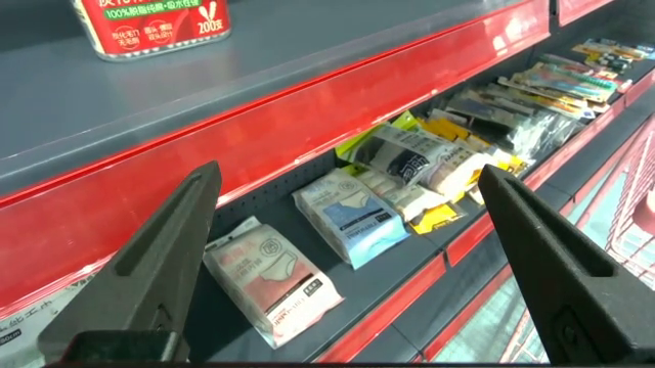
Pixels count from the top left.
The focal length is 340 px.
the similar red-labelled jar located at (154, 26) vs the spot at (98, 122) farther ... similar red-labelled jar located at (154, 26)
